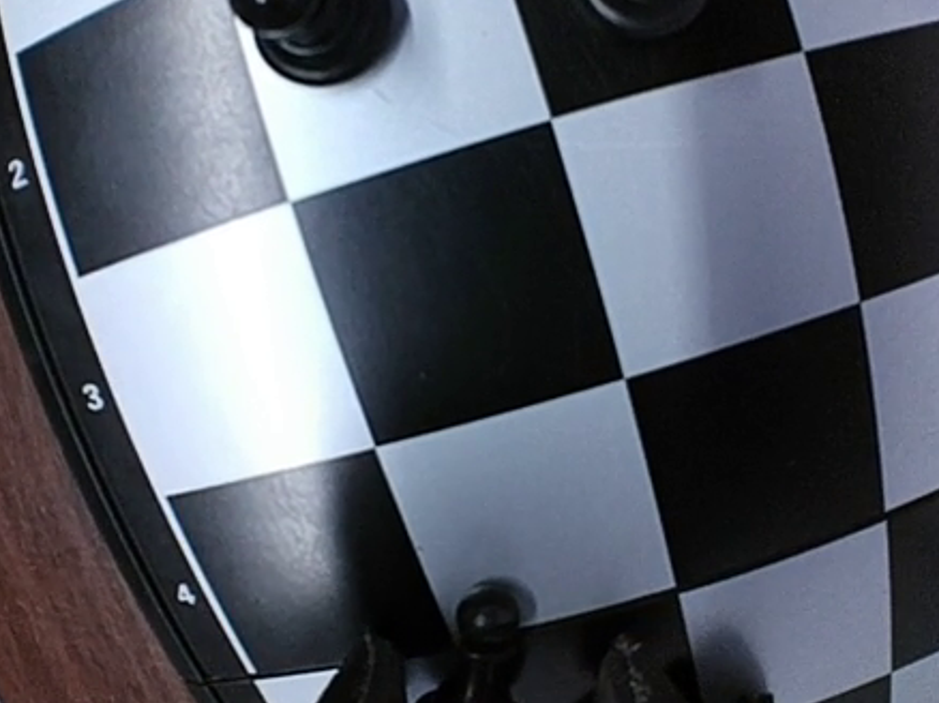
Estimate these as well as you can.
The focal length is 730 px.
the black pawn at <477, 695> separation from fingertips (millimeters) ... 5
